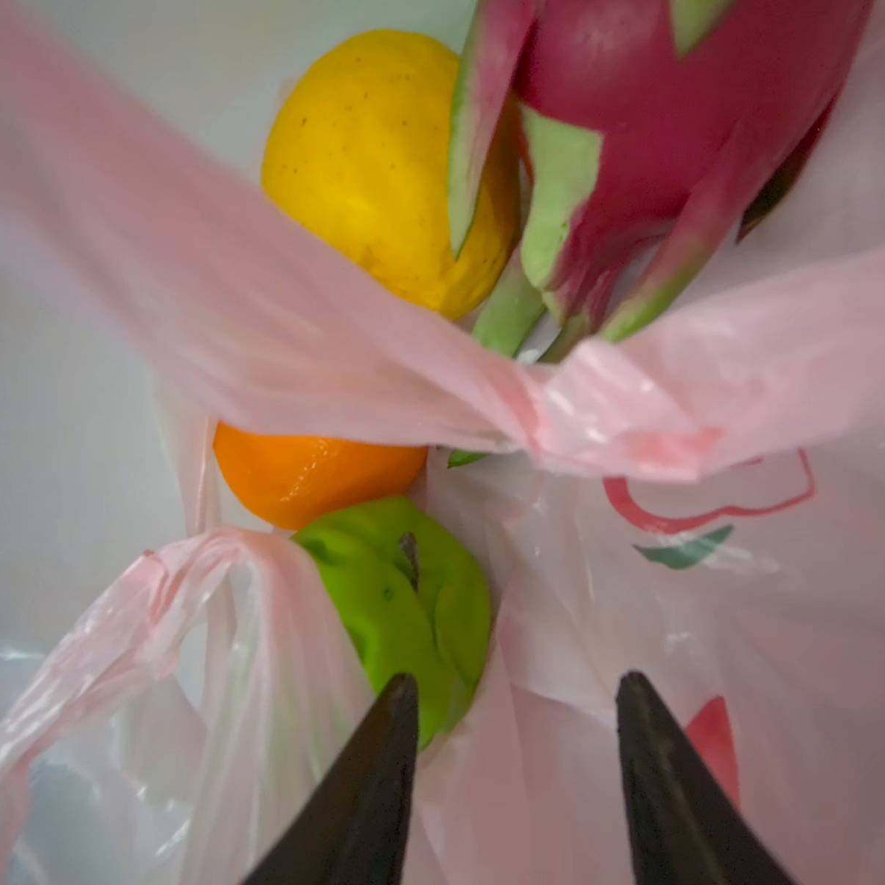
Q1. how long is the green fruit actually, not in the image
[millimetres]
A1. ~66 mm

Q2. Tell me how wide the green fruit is. [millimetres]
A2. ~45 mm

Q3. In this picture, how far from the camera is the green fruit? [millimetres]
A3. ~140 mm

